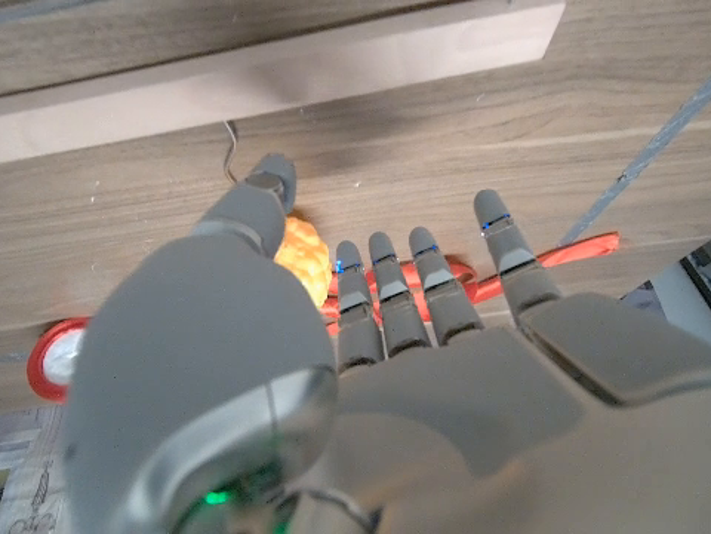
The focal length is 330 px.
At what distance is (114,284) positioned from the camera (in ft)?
1.082

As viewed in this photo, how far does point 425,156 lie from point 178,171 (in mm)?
180

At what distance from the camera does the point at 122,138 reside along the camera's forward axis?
202mm

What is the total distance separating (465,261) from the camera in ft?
1.313

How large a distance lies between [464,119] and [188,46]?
6.76 inches

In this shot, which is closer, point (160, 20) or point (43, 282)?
point (160, 20)

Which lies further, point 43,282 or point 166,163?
point 43,282

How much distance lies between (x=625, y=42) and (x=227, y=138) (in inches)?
9.78

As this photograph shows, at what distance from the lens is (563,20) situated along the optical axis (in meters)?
0.187

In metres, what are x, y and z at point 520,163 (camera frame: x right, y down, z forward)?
(0.135, -0.077, 0.275)

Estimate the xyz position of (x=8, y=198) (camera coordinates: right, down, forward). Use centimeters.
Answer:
(-24.3, -4.4, 22.6)

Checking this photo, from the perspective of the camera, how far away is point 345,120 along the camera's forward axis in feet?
0.714

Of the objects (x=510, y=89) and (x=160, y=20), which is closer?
(x=160, y=20)

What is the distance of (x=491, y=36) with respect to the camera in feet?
0.597

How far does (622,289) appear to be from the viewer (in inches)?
21.98

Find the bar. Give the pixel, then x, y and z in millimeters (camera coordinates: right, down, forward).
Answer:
(239, 80), at (-65, -95, 184)

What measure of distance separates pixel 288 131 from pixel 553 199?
258 mm

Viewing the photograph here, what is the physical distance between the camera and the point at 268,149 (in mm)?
226
